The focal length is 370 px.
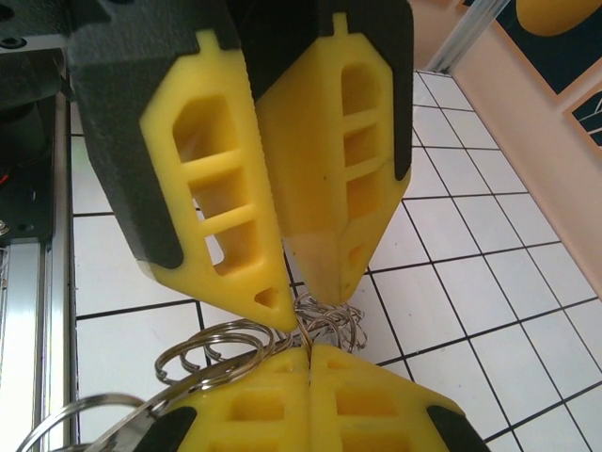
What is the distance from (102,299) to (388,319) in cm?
28.7

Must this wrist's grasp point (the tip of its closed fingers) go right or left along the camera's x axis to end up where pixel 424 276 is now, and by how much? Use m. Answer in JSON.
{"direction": "right", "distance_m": 0.153}

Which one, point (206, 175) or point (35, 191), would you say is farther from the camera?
point (35, 191)

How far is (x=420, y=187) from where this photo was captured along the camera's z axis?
55.3 centimetres

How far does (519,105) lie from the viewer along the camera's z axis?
27.76 inches

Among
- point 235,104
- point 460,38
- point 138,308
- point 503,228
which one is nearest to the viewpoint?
point 235,104

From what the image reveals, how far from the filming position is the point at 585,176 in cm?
61.3

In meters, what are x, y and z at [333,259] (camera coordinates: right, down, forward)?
(0.008, 0.007, 0.091)

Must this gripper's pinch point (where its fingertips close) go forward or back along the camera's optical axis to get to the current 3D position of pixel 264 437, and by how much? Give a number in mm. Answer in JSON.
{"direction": "back", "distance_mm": 35}

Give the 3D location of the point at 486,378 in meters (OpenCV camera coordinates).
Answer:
(0.213, 0.169, 0.422)

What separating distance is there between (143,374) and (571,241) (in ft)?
2.238

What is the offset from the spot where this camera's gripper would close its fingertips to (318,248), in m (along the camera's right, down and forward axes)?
(0.002, -0.030, 0.002)

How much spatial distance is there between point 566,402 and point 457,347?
6.21 inches

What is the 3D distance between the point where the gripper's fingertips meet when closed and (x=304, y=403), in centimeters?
2.9

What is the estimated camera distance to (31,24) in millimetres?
71

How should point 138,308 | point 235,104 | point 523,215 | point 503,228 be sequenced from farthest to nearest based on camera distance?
point 523,215, point 503,228, point 138,308, point 235,104

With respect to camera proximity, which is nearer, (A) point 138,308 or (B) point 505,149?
(A) point 138,308

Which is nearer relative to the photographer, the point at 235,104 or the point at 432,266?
the point at 235,104

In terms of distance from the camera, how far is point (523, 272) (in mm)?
539

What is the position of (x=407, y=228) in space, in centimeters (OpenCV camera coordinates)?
(14.4, -0.2, 49.8)

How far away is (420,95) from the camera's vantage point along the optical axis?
0.699 meters

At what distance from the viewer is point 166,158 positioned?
0.202ft

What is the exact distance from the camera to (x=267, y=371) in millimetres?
77

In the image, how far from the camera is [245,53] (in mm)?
96

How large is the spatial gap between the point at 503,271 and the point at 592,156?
0.895 feet

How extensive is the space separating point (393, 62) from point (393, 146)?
0.019 m

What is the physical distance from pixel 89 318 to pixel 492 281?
48.1cm
